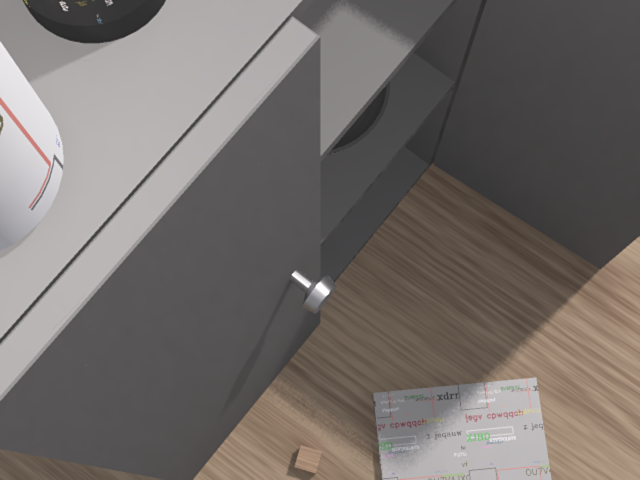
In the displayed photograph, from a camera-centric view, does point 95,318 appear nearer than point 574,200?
Yes

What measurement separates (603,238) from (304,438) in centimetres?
34.0

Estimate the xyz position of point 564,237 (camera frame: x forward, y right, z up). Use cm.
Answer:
(98.9, 24.1, 0.2)

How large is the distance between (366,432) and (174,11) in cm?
64.6

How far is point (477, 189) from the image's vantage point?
1.019 metres

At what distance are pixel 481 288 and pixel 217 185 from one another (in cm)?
63.7

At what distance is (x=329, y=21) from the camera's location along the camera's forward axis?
0.616m

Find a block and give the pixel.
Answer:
(308, 459)

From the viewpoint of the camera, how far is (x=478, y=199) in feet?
3.371

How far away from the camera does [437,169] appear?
103.6 centimetres

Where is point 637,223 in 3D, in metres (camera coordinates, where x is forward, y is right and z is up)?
(0.862, 0.273, 0.014)

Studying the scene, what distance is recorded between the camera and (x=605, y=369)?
38.68 inches

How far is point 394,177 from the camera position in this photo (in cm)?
102.3

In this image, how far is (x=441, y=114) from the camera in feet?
2.953

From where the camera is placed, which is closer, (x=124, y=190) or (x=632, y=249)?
(x=124, y=190)

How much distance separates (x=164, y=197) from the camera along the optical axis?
0.372m

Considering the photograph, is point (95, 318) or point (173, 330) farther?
point (173, 330)

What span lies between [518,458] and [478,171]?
276mm
